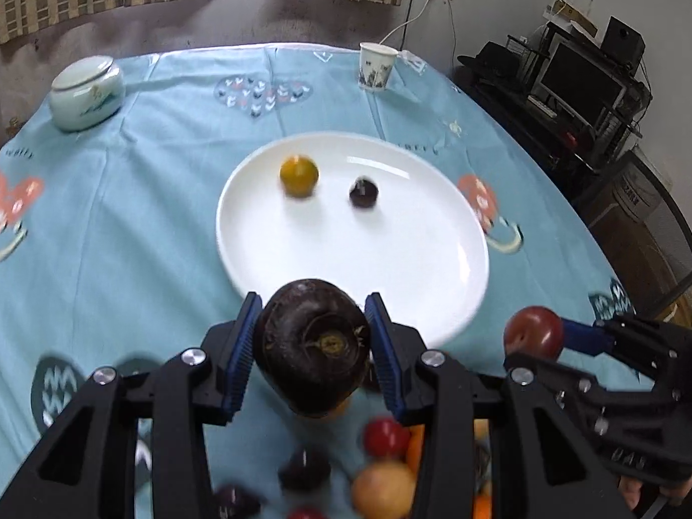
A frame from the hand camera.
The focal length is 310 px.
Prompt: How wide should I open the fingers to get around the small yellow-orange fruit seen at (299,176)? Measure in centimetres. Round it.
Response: 4 centimetres

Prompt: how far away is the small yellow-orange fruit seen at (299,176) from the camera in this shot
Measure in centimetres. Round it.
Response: 29 centimetres

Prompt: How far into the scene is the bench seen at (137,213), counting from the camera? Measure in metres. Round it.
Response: 0.28 metres

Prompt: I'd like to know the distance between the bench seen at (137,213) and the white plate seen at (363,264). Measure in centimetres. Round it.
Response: 23 centimetres

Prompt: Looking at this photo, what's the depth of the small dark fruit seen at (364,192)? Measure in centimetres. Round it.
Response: 31 centimetres

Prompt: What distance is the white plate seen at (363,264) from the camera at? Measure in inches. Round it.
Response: 11 inches

